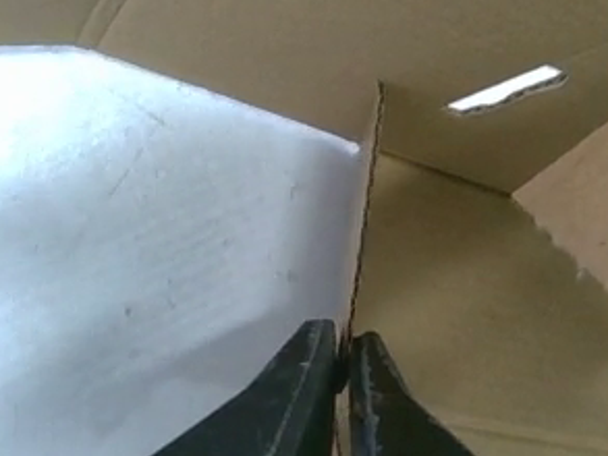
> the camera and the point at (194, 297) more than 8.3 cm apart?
Yes
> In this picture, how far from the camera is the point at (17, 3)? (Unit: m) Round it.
0.15 m
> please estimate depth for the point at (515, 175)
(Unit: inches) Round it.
7 in
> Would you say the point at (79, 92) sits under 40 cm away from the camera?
Yes
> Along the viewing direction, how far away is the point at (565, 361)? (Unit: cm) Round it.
21 cm
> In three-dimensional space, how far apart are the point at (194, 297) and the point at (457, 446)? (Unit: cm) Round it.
10 cm
